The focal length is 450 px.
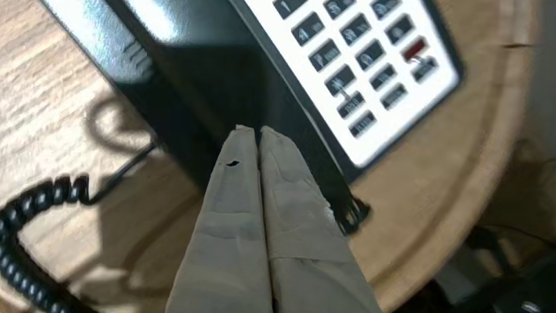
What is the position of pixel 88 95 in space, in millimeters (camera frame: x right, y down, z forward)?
(-101, -33, 229)

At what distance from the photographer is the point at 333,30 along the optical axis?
21.8 centimetres

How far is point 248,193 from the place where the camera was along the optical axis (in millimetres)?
108

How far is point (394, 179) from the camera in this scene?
0.946 feet

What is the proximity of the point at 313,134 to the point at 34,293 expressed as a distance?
6.51 inches

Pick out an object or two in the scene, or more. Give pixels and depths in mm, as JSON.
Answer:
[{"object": "handset", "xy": [171, 27], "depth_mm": 187}, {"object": "keys", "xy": [354, 31], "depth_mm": 222}]

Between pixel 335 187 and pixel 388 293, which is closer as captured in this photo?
pixel 335 187

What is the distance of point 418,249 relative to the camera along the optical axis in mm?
300

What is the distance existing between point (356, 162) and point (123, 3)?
0.14m

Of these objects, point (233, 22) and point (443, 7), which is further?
point (443, 7)

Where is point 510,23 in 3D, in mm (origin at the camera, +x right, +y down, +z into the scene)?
(143, -83, 302)

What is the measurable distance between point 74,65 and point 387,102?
16.4 cm

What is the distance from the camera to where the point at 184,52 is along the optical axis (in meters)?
0.19

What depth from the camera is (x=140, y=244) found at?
0.25 m

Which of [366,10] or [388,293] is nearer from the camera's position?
[366,10]

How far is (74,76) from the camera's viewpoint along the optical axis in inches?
8.87

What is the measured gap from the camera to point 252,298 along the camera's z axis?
0.257ft

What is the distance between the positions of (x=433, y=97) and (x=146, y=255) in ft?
0.59
